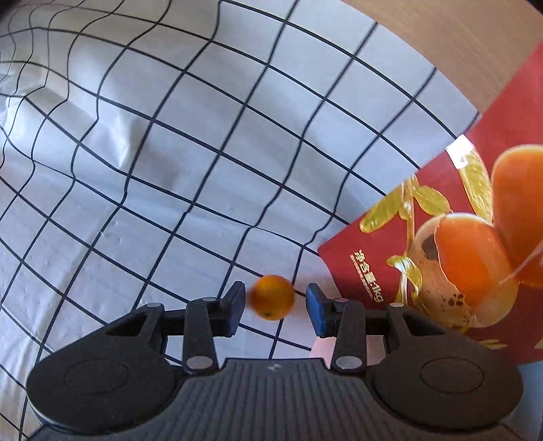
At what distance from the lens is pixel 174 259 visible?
0.17 meters

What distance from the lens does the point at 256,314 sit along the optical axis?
169 mm

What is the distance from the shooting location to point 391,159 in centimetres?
17.7

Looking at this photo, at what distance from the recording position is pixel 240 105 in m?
0.15

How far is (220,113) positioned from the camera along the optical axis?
0.485 feet

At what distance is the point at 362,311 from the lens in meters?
0.08

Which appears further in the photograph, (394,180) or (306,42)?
(394,180)

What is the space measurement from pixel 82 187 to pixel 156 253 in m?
0.08

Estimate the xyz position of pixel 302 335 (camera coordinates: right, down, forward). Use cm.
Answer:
(2.1, 7.9, 17.5)

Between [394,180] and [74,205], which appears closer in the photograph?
[74,205]

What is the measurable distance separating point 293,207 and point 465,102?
0.497 ft

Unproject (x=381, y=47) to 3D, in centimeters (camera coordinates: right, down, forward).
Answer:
(6.7, -11.2, 11.7)

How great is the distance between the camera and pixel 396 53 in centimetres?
11.6

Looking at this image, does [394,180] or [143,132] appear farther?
[394,180]

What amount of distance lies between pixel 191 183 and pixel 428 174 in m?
0.14

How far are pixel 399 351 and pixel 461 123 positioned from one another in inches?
6.51

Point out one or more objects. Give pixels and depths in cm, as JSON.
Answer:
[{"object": "small orange fruit", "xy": [272, 298], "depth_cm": 15.7}]

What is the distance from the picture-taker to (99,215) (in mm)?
153
